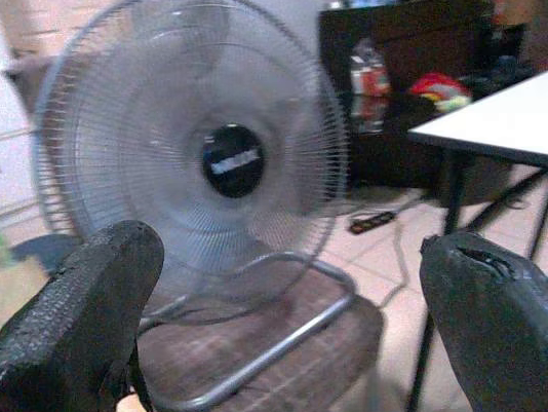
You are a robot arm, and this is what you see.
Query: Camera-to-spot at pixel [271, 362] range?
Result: 0.630 metres
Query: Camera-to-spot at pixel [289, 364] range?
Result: 0.633 metres
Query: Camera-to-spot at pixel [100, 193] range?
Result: 0.445 metres
